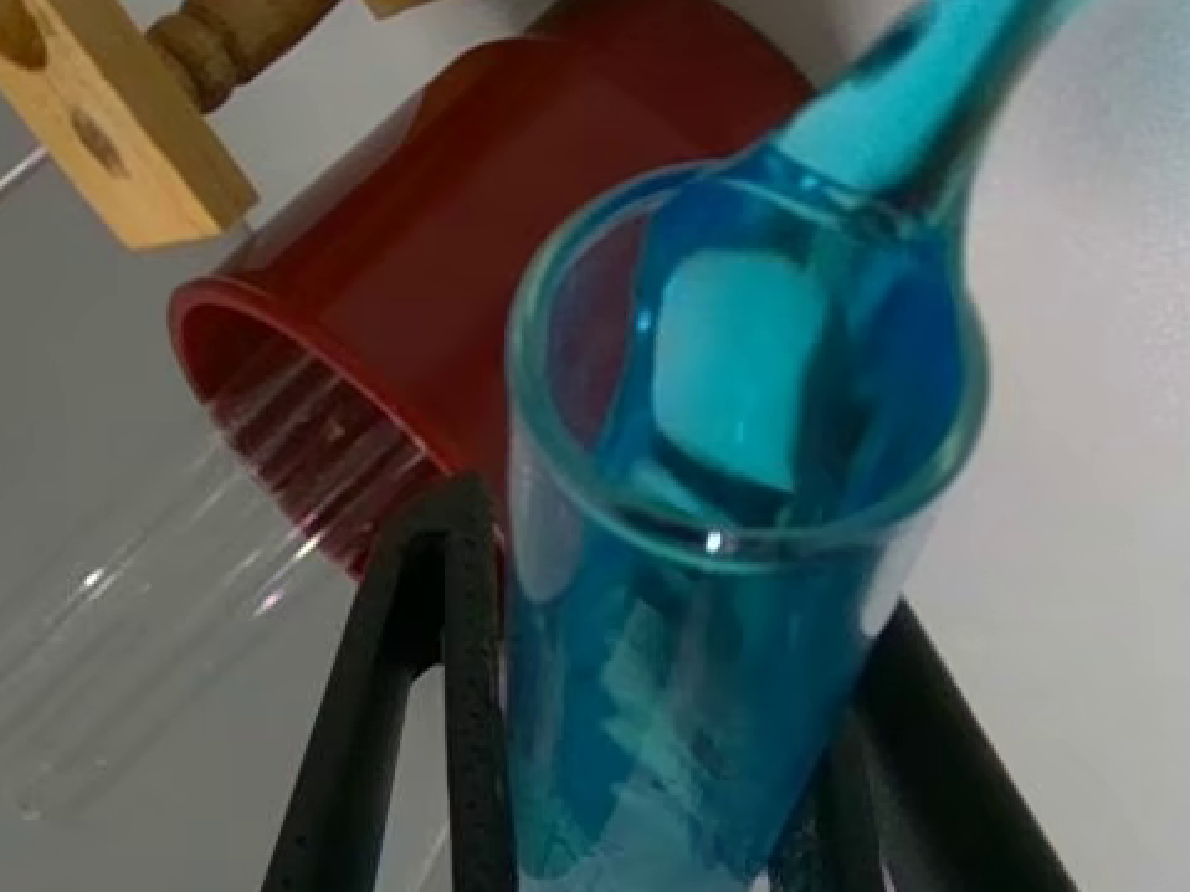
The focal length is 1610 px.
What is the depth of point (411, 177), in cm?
23.3
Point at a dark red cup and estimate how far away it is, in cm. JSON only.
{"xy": [642, 83], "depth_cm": 23.9}
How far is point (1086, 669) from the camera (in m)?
0.318
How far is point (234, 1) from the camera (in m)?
0.227
